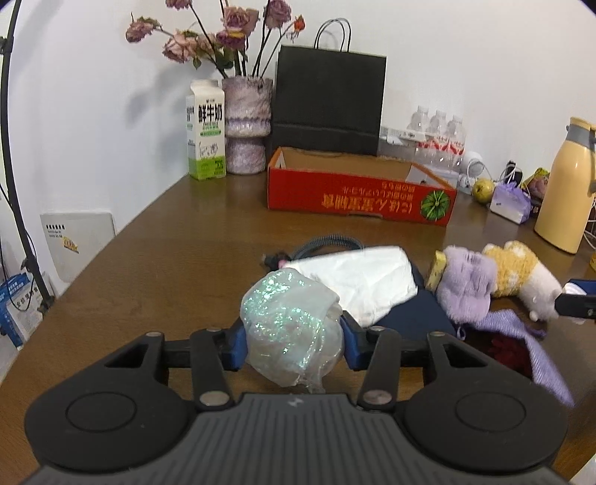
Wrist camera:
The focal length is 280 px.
(1) What's the 3D distance the point at (293,49) to the point at (276,205)?
Solution: 15.7 inches
(2) Identify the one closer to the camera: the point at (94,171) or the point at (453,307).
Solution: the point at (453,307)
(3) What distance is the point at (293,49) from the camera at?
Solution: 20.7 inches
(4) Quick one: the point at (306,90) or the point at (276,205), which is farther out from the camera?
Solution: the point at (306,90)
